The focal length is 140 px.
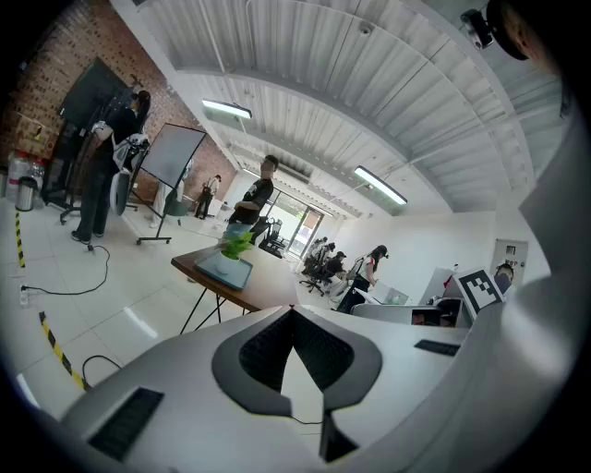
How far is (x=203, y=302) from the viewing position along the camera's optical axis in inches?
50.56

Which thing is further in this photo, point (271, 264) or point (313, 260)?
point (313, 260)

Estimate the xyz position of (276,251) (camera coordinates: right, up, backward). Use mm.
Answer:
(-385, -389, -3186)

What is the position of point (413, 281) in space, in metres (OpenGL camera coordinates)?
(2.424, -0.939, -2.231)

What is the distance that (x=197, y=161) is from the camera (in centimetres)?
339.7

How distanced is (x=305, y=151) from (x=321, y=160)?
0.48 m

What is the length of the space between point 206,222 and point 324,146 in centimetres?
413.8

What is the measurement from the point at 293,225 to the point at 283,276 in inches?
174.91

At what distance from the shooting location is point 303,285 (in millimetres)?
3495

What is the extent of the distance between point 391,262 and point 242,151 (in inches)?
226.52

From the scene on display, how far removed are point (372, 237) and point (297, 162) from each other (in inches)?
129.61

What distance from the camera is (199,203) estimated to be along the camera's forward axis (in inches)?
166.91

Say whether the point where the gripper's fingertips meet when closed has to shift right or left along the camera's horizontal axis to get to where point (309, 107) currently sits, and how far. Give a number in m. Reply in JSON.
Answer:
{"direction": "right", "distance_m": 0.268}

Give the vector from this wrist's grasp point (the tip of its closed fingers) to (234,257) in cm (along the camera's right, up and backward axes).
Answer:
(-28.2, -5.0, -50.5)

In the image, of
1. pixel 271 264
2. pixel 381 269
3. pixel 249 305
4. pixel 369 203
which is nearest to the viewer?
pixel 249 305

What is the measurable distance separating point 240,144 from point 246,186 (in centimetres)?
170.0

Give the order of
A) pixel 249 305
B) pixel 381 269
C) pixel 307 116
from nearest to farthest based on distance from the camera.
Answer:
pixel 249 305, pixel 307 116, pixel 381 269

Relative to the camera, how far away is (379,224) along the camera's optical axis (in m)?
3.98

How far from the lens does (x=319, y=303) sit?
289.9cm

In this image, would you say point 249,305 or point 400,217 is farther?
point 400,217

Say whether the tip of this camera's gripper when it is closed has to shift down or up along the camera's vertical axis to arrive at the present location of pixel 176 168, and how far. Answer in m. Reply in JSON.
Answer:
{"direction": "up", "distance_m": 0.978}

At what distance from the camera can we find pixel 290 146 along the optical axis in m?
3.17

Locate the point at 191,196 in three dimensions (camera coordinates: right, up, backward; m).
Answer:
(-3.351, 1.278, -3.929)

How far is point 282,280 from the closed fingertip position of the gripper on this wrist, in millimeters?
859

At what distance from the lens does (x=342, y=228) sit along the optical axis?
5883 mm

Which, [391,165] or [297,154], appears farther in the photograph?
[297,154]

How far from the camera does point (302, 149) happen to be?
10.436ft
